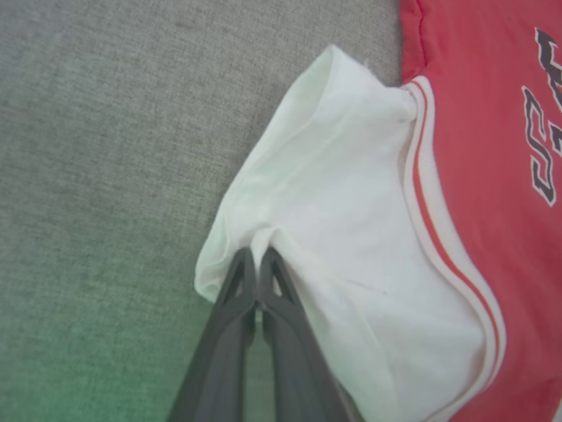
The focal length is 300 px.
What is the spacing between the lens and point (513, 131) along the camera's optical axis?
0.17m

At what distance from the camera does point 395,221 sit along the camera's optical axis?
12.3cm

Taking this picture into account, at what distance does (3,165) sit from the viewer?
8.2 cm

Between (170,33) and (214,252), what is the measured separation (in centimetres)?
7.9

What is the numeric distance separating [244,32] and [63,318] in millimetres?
114

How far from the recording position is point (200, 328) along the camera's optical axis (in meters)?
0.10

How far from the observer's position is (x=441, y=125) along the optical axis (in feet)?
0.43

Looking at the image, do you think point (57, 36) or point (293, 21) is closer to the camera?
point (57, 36)

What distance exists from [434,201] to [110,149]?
12.1 cm

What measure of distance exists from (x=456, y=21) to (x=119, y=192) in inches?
6.91

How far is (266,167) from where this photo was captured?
0.10 meters

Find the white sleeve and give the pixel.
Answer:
[350,239]

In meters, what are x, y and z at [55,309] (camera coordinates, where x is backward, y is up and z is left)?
(-0.083, -0.028, 0.065)

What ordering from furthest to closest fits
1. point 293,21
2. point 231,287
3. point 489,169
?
1. point 489,169
2. point 293,21
3. point 231,287

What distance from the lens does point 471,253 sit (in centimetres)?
13.2

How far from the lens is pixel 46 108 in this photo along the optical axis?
0.286 ft

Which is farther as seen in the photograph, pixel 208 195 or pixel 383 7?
pixel 383 7

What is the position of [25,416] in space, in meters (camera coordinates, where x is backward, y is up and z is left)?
(-0.078, -0.058, 0.071)
